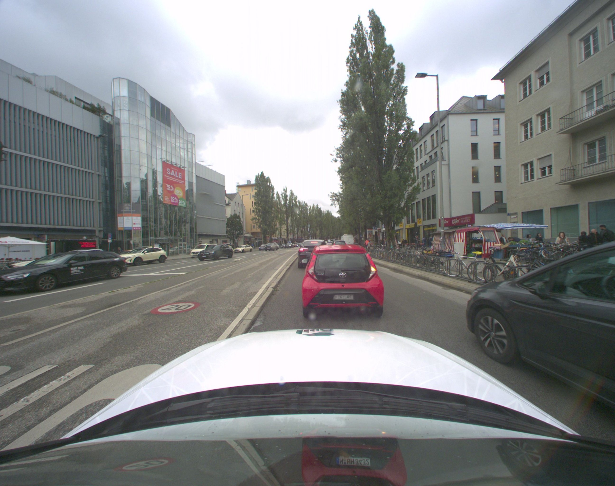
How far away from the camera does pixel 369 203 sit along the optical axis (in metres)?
28.6

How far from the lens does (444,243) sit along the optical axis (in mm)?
17917

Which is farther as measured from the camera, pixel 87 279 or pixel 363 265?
pixel 363 265

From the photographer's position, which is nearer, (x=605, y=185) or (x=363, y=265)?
(x=363, y=265)

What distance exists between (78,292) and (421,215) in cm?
4050

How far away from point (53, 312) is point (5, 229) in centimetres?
3399

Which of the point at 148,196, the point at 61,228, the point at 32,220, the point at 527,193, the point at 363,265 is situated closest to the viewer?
the point at 363,265

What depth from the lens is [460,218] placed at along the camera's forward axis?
30.9 meters

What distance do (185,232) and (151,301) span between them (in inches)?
1592

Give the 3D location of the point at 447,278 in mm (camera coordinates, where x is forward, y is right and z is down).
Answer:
(8151, 4807, 1304)

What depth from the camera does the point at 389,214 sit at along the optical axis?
27690 mm

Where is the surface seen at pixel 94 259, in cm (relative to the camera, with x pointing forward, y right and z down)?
(1084, -1023, 85)

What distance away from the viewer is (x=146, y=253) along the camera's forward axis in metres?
21.5

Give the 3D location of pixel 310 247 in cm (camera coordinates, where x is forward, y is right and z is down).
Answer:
(1240, -9, 31)

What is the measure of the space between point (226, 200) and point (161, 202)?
40.1 m

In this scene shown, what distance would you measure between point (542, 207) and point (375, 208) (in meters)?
15.7

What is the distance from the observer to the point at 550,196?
63.9 feet

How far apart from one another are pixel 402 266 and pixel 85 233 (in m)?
41.5

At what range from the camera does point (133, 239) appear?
33.8 m

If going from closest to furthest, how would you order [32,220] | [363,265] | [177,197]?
[363,265] < [32,220] < [177,197]

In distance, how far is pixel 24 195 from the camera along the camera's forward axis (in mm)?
25887

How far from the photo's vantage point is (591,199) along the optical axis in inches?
657

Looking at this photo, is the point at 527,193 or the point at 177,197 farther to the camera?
the point at 177,197
